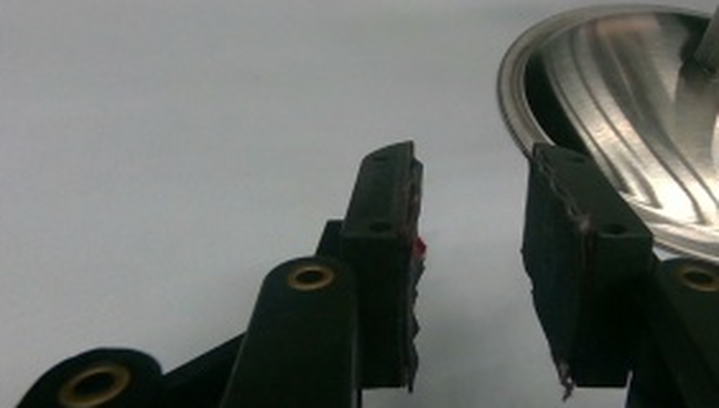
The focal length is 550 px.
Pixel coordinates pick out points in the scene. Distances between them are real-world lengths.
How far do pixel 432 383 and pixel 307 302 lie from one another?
66mm

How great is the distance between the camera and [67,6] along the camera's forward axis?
241 mm

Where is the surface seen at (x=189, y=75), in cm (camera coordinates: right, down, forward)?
(-6.1, -4.7, 20.5)

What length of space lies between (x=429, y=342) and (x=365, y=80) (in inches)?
4.19

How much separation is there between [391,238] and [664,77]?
0.166 meters

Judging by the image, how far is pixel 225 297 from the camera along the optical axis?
0.141m

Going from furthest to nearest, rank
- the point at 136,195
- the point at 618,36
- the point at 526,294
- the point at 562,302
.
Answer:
the point at 618,36
the point at 136,195
the point at 526,294
the point at 562,302

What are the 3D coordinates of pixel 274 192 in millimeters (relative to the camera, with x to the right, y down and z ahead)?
(-24, -4, 165)

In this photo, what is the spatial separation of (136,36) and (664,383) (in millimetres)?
221

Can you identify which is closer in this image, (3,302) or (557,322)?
(557,322)

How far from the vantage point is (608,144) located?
0.168 m

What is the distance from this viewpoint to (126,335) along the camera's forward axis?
13.5 cm

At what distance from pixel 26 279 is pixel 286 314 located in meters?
0.110

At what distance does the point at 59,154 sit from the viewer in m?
0.178

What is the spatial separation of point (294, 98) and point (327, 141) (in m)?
0.026

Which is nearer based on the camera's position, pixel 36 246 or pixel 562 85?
pixel 36 246

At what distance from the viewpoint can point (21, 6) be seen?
0.241m

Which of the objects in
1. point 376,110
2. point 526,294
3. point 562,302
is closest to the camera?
point 562,302

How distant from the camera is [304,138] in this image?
0.590ft

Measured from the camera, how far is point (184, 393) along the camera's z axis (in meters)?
0.064

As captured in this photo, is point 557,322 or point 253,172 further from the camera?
point 253,172

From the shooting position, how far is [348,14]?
23.4 centimetres

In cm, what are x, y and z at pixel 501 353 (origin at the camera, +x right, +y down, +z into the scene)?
(3.3, 3.4, 12.7)
